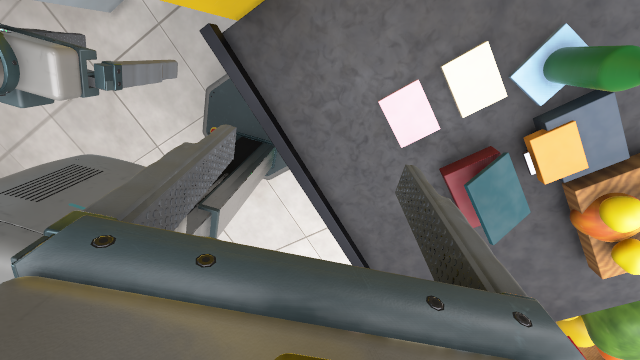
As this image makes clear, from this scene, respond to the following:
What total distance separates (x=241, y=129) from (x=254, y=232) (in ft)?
2.752

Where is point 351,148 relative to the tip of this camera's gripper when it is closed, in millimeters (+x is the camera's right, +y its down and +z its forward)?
(82, -68, 538)

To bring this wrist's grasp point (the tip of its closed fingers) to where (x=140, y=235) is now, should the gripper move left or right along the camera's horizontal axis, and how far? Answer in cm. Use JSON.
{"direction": "left", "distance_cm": 4.5}

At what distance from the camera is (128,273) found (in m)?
0.062

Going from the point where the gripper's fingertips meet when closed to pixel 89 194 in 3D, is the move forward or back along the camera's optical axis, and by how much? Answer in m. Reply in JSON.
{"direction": "forward", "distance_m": 0.262}

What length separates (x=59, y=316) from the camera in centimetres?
5.0

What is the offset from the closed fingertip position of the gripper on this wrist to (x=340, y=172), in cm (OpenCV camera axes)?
(5.6, -0.7, 56.8)

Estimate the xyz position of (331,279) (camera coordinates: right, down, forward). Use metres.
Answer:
(0.003, 0.025, 0.073)

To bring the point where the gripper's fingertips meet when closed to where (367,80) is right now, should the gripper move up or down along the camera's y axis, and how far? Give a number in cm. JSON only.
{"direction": "up", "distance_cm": 21.9}

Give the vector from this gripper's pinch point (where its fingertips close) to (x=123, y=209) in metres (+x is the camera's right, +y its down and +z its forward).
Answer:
(-0.064, 0.023, -0.112)

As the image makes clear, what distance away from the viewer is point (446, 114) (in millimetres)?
685

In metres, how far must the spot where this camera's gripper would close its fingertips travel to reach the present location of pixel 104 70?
0.252

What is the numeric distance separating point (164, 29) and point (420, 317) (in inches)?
74.52

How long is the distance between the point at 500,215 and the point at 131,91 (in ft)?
6.359

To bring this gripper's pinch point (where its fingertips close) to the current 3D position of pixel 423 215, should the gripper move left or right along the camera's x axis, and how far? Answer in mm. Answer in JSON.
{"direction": "right", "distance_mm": 58}

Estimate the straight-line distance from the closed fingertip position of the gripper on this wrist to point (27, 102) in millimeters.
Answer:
310

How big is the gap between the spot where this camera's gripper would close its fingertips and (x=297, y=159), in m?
0.541

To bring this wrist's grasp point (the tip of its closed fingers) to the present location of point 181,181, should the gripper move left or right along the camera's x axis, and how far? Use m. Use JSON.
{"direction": "left", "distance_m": 0.059}

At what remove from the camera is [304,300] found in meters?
0.066

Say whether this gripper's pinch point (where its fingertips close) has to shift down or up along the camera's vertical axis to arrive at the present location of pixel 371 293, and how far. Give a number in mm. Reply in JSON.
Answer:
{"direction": "down", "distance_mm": 42}
